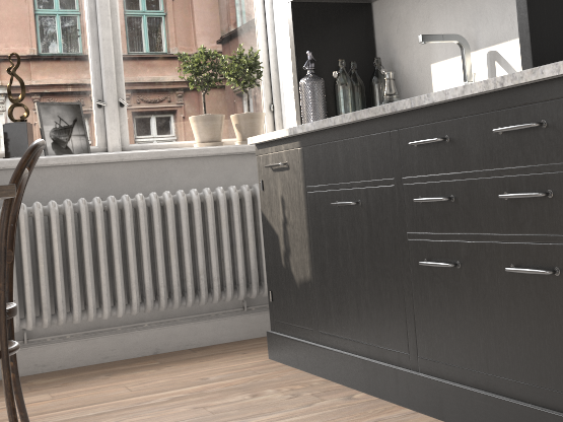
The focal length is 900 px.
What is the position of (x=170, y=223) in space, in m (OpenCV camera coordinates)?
(-0.50, 0.06, 4.17)

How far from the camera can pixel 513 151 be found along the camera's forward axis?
2219 millimetres

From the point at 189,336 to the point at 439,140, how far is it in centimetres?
222

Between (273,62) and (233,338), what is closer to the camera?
(233,338)

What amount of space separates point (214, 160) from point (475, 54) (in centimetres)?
156

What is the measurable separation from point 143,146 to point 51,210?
704mm

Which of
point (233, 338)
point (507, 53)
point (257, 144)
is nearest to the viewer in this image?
point (507, 53)

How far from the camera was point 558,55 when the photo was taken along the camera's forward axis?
96.8 inches

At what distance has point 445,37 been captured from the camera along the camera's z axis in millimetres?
3261

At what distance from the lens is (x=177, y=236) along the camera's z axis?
4.37 meters

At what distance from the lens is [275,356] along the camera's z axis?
12.5 feet

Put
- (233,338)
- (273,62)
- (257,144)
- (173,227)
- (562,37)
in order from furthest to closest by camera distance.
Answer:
(273,62), (233,338), (173,227), (257,144), (562,37)

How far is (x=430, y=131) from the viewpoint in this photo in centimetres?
257

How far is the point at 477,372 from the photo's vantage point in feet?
8.09

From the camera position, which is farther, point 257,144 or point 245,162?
point 245,162

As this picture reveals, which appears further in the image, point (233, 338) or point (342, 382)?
point (233, 338)

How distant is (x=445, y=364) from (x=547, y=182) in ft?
2.41

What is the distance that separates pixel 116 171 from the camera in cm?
426

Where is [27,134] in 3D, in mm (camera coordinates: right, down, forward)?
(-1130, -346, 4131)

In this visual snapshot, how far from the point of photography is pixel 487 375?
7.94 ft

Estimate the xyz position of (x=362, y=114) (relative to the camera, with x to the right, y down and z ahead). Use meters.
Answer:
(0.26, -0.31, 2.88)

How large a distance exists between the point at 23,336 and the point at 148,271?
0.60 meters

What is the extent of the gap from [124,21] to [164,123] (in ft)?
1.77
